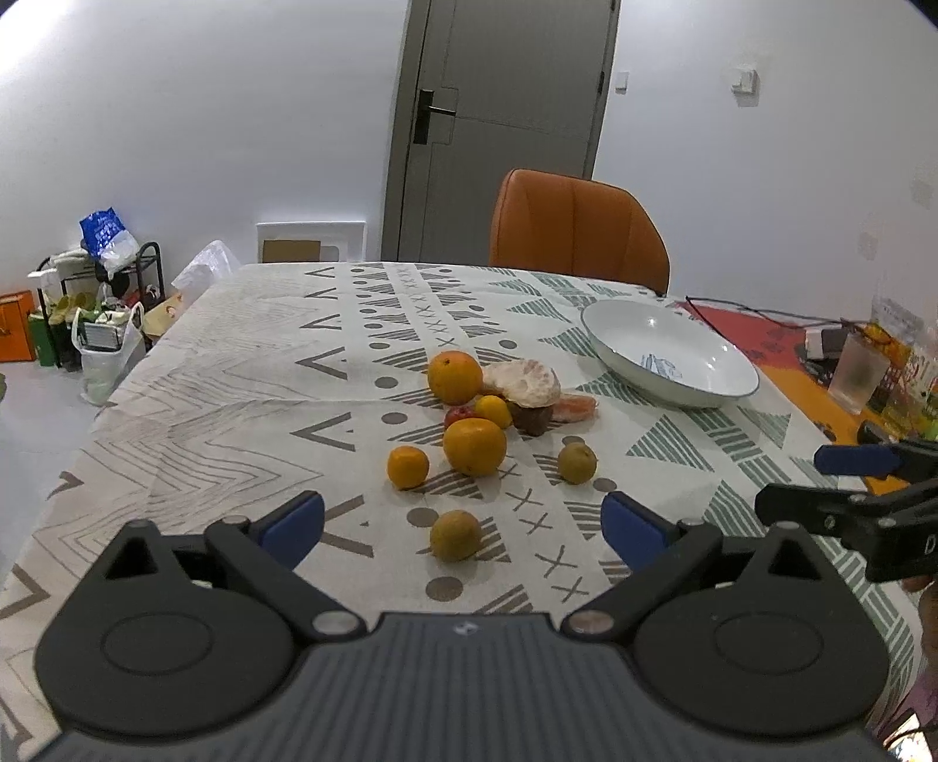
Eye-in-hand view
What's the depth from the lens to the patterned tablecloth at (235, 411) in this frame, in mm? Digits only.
287
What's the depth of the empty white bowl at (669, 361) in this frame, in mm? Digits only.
456
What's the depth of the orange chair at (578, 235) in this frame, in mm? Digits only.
942
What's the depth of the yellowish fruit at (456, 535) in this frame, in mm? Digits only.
212
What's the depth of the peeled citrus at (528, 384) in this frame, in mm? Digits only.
310
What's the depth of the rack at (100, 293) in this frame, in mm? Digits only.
1325
